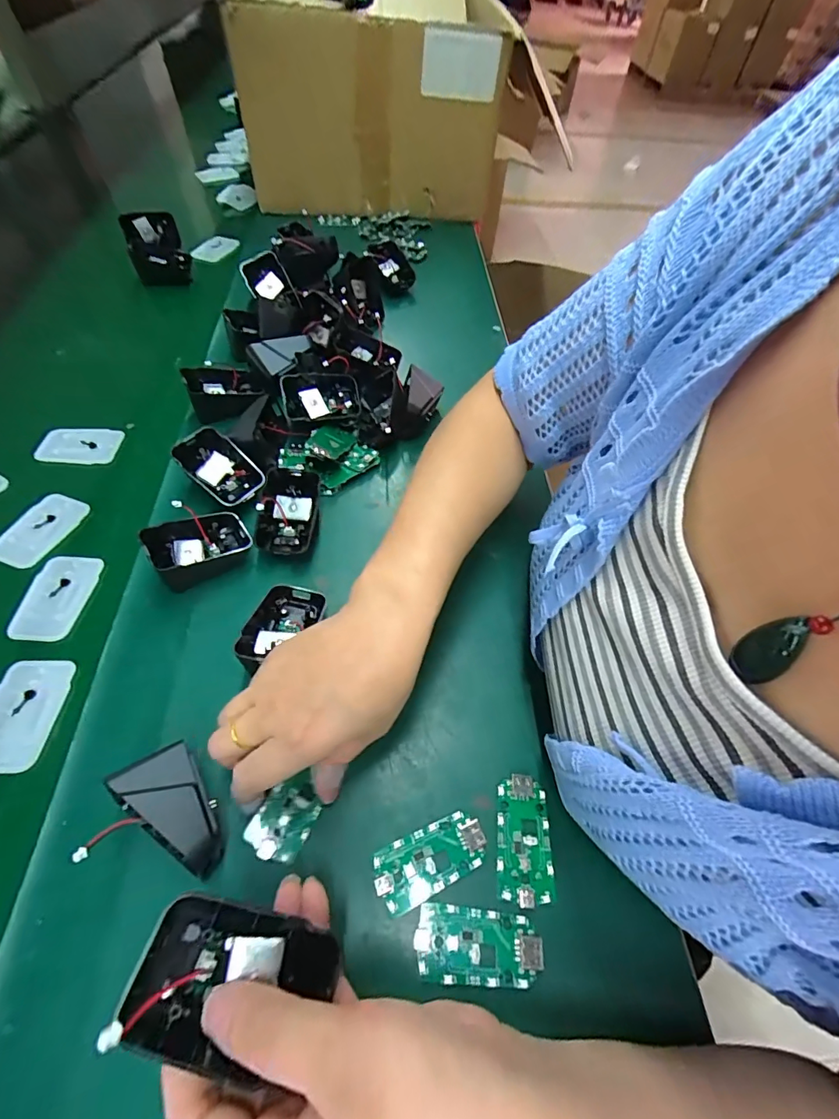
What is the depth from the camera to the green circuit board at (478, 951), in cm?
23.2
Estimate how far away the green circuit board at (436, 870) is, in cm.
25.3
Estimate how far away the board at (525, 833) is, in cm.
26.0
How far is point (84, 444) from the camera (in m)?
0.41
